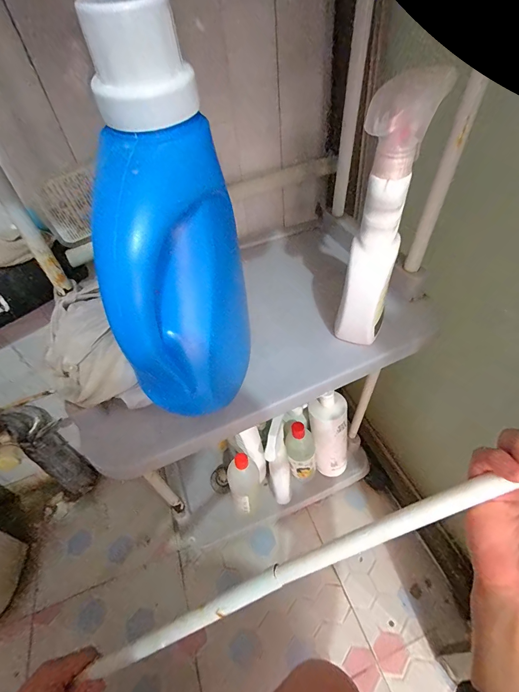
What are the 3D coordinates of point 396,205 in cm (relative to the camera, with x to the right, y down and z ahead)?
(11.9, -12.1, 28.5)

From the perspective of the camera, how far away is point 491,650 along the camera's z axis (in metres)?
0.22

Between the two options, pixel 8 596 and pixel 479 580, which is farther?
pixel 8 596

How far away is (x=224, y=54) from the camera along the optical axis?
0.42 meters

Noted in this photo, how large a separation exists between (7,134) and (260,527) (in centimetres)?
77.8

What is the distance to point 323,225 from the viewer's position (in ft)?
1.84

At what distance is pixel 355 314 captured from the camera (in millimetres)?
354

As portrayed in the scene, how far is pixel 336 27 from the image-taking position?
0.45 metres

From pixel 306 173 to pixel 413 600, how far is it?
804mm

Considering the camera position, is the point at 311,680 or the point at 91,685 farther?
the point at 311,680

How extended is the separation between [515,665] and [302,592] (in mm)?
520

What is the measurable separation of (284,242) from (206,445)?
35.5 cm

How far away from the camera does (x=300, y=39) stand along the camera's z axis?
442 millimetres

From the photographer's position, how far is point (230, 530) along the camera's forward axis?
0.70 m

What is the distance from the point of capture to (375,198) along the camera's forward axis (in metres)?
0.28

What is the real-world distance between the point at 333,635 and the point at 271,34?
3.123 feet

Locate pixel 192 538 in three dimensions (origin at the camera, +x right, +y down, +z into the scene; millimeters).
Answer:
(-138, 398, 680)

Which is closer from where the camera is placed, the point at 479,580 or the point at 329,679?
the point at 479,580

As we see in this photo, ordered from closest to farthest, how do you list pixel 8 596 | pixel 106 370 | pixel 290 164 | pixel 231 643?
pixel 106 370
pixel 290 164
pixel 231 643
pixel 8 596

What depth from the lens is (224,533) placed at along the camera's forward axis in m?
0.70

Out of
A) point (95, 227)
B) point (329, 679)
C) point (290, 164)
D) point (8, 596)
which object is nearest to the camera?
point (95, 227)

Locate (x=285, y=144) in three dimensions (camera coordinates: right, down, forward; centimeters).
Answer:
(4.1, -31.9, 52.2)

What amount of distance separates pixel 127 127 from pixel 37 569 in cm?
89.7
